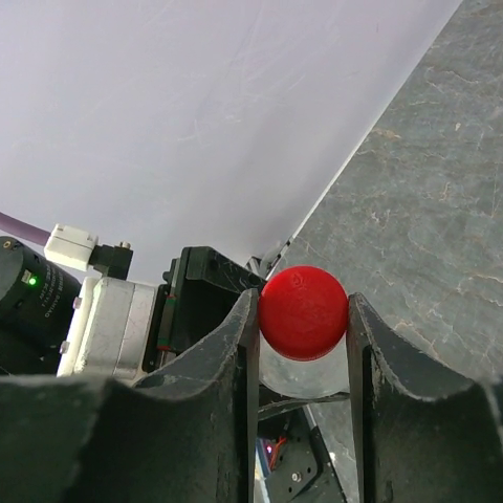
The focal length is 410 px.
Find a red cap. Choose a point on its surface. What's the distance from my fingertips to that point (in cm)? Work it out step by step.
Where the fingertips would meet: at (305, 301), depth: about 14.9 cm
Red cap: at (303, 306), depth: about 13.6 cm
Ahead = object depth - fingertip depth = 13.6 - 14.9 = -1.3 cm
Right of the fingertips: about -0.1 cm
Down from the fingertips: about 0.0 cm
Distance = sqrt(ahead^2 + right^2 + down^2) = sqrt((-1.3)^2 + (-0.1)^2 + 0.0^2) = 1.3 cm
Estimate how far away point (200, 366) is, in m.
0.08
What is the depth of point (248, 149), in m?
0.65
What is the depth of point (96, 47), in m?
0.51
